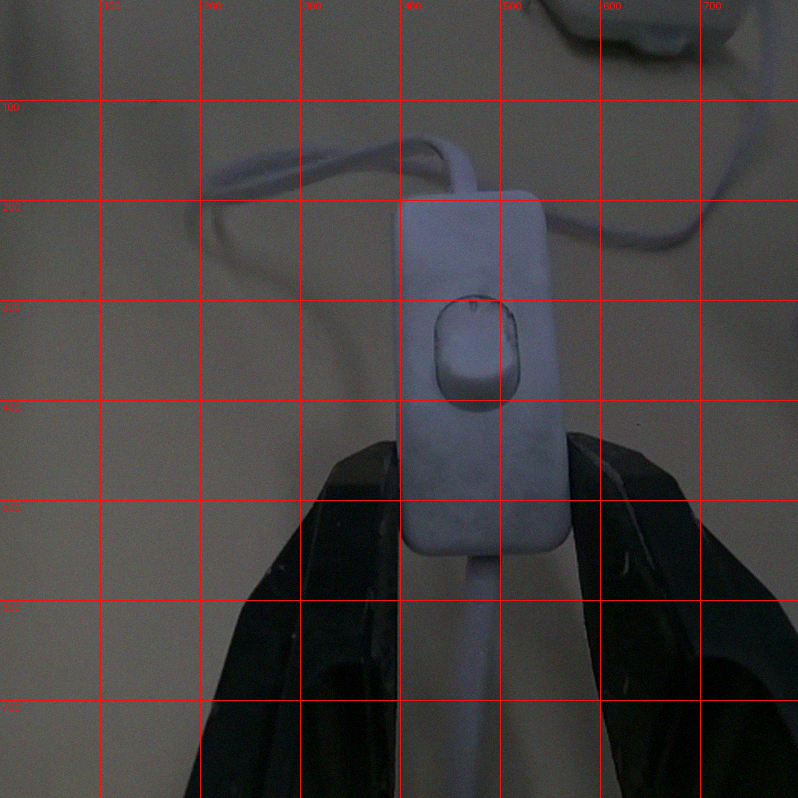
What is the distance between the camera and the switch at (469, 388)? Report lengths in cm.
The camera is 9.1 centimetres from the switch at (469, 388).
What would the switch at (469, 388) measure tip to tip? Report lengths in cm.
Best guess, 1.7 centimetres.
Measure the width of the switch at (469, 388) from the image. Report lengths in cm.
1.2 centimetres
